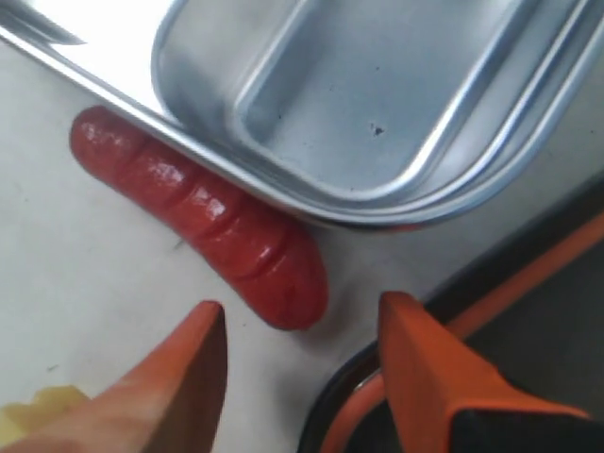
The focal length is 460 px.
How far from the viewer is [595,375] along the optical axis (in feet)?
0.46

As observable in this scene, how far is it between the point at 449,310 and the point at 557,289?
37mm

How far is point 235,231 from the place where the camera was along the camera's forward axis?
0.418ft

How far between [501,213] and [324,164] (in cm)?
5.9

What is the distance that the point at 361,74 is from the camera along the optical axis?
0.16 meters

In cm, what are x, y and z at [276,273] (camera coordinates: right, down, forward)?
(-0.6, 1.8, 12.7)

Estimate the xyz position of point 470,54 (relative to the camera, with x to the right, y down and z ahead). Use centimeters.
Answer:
(5.7, -5.1, 15.7)

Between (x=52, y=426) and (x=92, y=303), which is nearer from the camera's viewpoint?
(x=52, y=426)

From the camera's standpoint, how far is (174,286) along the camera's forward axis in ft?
0.50

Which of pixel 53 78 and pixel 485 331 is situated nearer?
pixel 485 331

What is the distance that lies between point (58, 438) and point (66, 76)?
13.1 centimetres

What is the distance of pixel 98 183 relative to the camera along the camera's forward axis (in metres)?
0.16

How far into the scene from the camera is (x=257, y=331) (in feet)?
0.48

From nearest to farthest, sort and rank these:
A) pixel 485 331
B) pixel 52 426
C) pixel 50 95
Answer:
pixel 52 426 → pixel 485 331 → pixel 50 95

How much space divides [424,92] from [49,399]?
151 millimetres

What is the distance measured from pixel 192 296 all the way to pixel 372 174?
7.1 cm

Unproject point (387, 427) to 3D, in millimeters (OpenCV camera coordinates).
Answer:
(26, 66, 140)

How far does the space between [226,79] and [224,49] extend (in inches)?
0.42

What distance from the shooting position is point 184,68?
0.16 m

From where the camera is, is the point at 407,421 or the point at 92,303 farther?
the point at 92,303

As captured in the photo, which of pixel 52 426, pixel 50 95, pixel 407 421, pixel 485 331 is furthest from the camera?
pixel 50 95

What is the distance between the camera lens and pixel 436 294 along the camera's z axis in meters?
0.14

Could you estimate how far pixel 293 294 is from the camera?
0.13 meters
